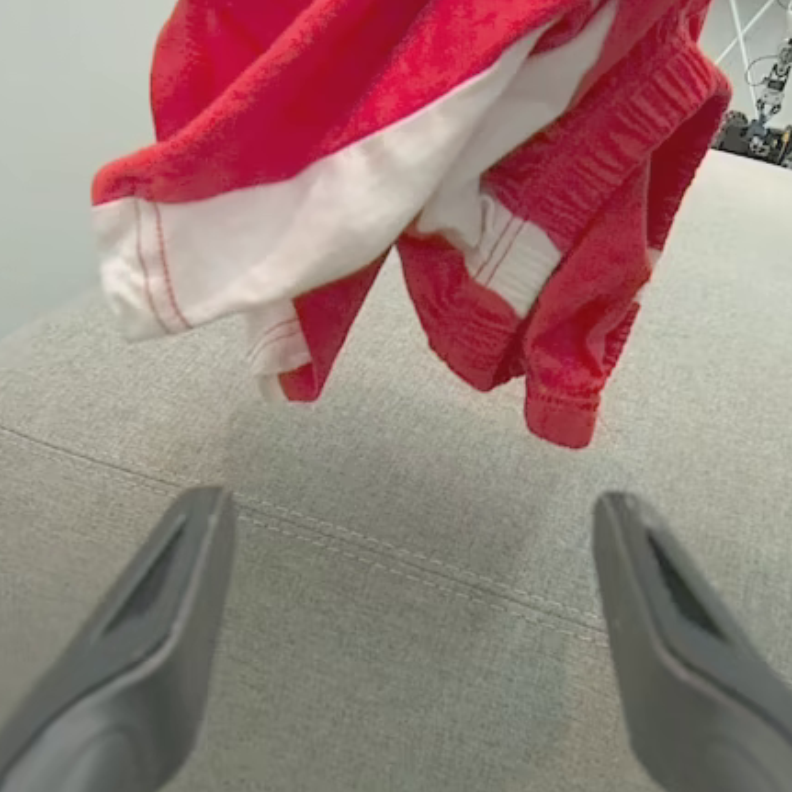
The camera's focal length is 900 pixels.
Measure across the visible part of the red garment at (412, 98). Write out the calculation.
Real size ≈ 14.9 cm
Opposite edges: (156, 51), (705, 152)
Size in pixels = √((705 − 156)² + (152 − 51)²) = 558 px
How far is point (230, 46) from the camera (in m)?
0.237
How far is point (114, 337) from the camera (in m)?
0.429
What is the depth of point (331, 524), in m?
0.351
